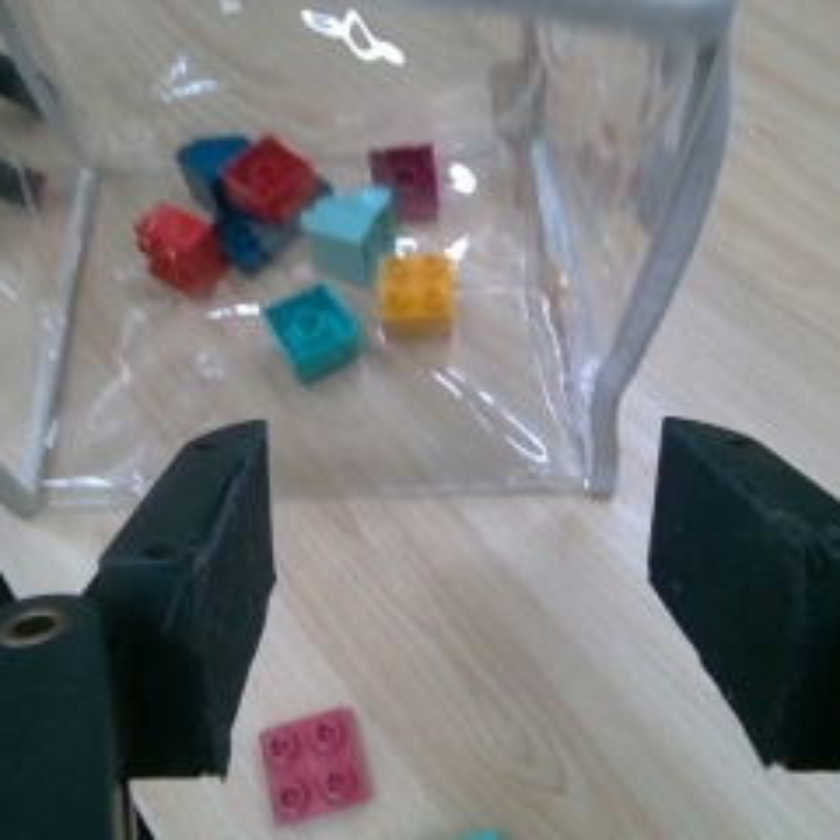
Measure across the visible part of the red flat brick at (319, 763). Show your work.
True size: about 3.2 cm
Endpoints: (267, 777), (359, 754)
Size in pixels = sqrt((359 - 267)^2 + (777 - 754)^2) = 95 px
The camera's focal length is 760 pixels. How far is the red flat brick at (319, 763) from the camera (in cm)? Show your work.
Depth = focal length * true size / size in pixels = 760 * 3.2 / 95 = 25.6 cm
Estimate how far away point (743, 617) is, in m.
0.082
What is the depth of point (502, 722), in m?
0.269
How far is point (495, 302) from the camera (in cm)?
35.2
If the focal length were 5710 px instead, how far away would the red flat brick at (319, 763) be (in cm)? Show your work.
Depth = focal length * true size / size in pixels = 5710 * 3.2 / 95 = 192.3 cm
